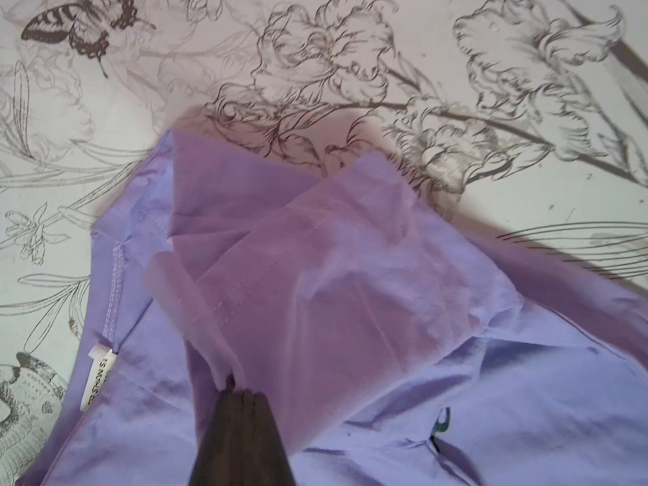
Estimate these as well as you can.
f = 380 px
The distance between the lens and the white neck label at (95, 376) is 24cm.
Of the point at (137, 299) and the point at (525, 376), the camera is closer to the point at (137, 299).
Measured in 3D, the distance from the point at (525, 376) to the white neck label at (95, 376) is 28cm.
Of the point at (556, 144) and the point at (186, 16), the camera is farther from the point at (556, 144).
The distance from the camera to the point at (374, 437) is 26cm.
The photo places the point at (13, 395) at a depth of 23cm.
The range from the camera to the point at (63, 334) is 23cm.
